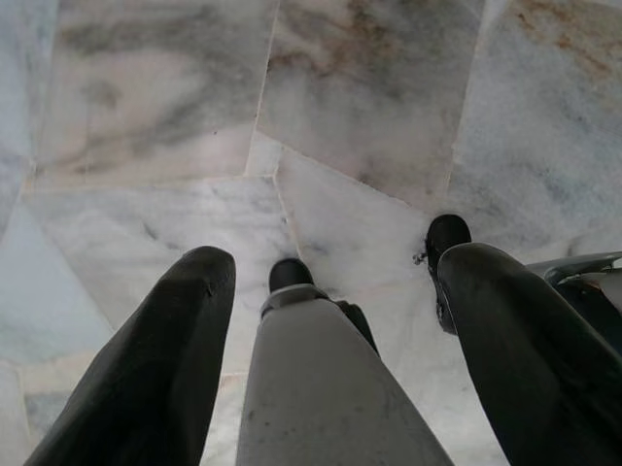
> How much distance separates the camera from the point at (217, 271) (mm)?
around 86 millimetres
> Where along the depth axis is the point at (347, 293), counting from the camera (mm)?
around 636 millimetres
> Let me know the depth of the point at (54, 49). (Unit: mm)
around 579 millimetres
